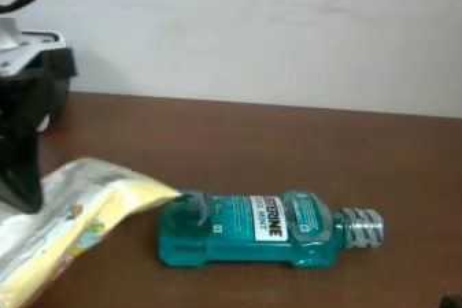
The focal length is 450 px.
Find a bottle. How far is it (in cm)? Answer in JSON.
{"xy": [284, 229], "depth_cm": 33.3}
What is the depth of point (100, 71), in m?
0.62
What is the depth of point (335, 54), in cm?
58.9
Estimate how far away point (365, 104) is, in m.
0.62
